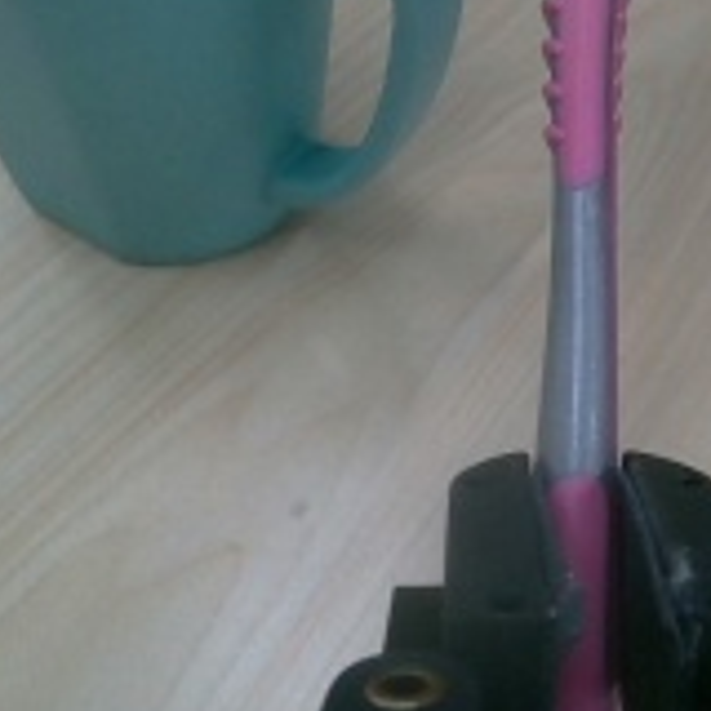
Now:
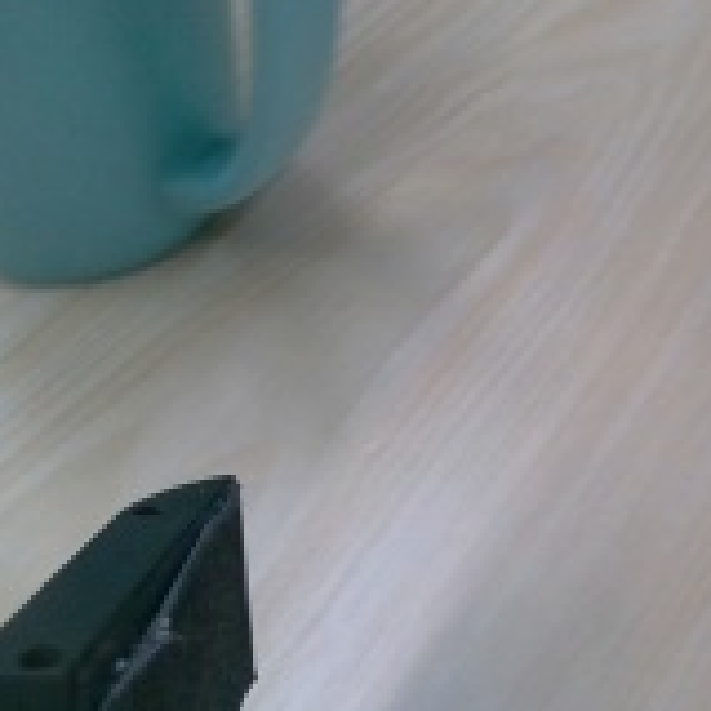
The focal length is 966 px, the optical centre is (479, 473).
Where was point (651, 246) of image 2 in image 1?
[664, 244]
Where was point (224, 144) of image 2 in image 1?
[324, 149]
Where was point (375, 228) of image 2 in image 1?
[434, 222]
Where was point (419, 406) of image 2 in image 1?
[481, 375]
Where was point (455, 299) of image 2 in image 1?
[505, 285]
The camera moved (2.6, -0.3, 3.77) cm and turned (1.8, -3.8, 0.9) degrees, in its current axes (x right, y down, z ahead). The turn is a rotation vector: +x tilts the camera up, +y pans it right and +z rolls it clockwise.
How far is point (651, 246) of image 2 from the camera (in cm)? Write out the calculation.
Same point in image 1: (664, 244)
Lens distortion: small
Without the rotation = (664, 244) rotated by (-1.8, 3.8, -0.9) degrees = (726, 269)
Shift in x = 726 − 651 = 75 px
Pixels from centre = 726 − 479 = 247 px
Depth = (focal length × move right − pixels from centre × move ahead) / shift = (966 × 2.6 − 247 × 3.77) / 75 = (2511.6 − 931.19) / 75 = 1580.41 / 75 = 21.1 cm
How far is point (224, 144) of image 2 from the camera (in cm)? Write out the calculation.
Same point in image 1: (324, 149)
Lens distortion: small
Without the rotation = (324, 149) rotated by (-1.8, 3.8, -0.9) degrees = (386, 187)
Shift in x = 386 − 224 = 162 px
Pixels from centre = 386 − 479 = -93 px
Depth = (focal length × move right − pixels from centre × move ahead) / shift = (966 × 2.6 − (-93) × 3.77) / 162 = (2511.6 − (-350.61)) / 162 = 2862.21 / 162 = 17.7 cm
